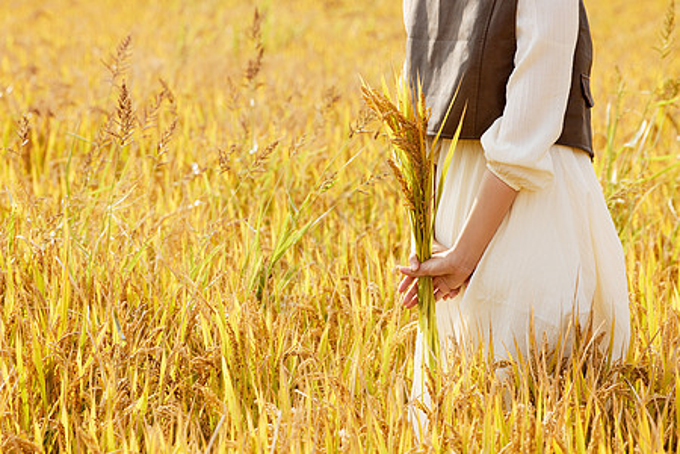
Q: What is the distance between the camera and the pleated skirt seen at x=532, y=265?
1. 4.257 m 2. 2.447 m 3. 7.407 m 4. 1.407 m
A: 2.
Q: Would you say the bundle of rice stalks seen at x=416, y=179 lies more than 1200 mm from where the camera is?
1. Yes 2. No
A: 1.
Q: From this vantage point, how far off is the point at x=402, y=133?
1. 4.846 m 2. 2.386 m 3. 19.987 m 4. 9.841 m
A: 2.
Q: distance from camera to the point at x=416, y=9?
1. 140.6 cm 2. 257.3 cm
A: 2.
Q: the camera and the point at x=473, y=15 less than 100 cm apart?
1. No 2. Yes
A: 1.
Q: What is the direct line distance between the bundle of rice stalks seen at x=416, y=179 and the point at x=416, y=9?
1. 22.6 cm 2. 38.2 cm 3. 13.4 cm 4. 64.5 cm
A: 2.
